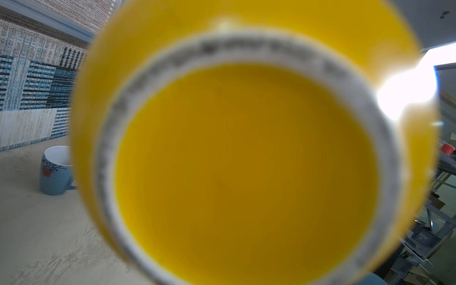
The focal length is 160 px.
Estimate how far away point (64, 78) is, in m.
0.544
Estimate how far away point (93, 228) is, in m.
0.414
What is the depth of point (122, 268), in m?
0.378
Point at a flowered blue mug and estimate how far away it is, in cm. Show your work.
Location: (56, 175)
Edges: (52, 146), (58, 194)
Span in pixels = sqrt((58 - 52)^2 + (194 - 146)^2) = 48 px
Real span: about 12.0 cm
Distance from the camera = focal length * real span / span in pixels = 160 * 12.0 / 48 = 40.0 cm
